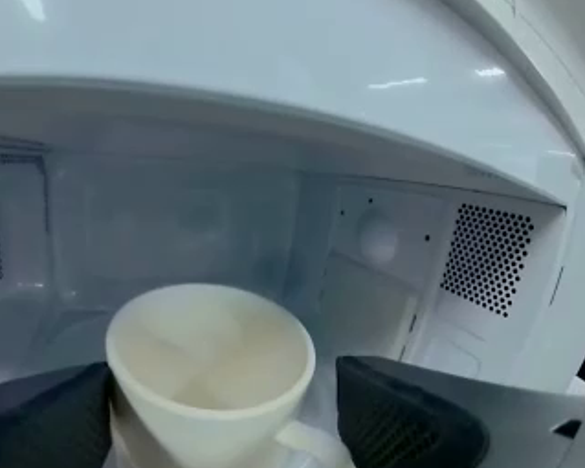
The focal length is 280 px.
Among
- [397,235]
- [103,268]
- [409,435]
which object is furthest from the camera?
[103,268]

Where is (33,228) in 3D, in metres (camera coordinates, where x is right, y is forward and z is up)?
(-0.233, 0.183, 0.004)

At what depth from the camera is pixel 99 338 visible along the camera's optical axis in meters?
0.204

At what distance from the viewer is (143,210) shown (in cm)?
24.9

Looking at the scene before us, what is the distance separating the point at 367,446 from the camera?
0.230ft

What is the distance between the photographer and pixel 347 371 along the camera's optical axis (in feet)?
0.276

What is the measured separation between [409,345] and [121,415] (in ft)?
0.627

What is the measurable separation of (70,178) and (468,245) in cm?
32.5

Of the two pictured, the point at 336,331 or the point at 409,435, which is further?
the point at 336,331

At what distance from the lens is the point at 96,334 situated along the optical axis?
0.207 metres

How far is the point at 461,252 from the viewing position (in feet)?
0.563

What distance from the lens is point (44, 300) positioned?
195 millimetres

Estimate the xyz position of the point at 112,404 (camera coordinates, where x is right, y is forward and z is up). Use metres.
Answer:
(-0.054, 0.068, -0.056)

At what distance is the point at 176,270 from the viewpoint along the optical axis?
282mm

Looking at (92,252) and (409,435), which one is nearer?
(409,435)

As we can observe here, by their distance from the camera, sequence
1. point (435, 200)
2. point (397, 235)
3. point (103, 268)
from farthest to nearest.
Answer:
1. point (103, 268)
2. point (397, 235)
3. point (435, 200)

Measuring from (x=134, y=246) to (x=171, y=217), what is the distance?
1.98 inches

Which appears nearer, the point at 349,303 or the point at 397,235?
the point at 397,235

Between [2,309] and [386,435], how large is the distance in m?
0.266

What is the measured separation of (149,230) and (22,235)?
0.124m

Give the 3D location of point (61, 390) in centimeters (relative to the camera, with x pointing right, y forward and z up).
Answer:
(-5.5, 4.8, -4.1)

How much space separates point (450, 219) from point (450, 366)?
0.306 feet

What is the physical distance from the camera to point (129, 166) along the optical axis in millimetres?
231
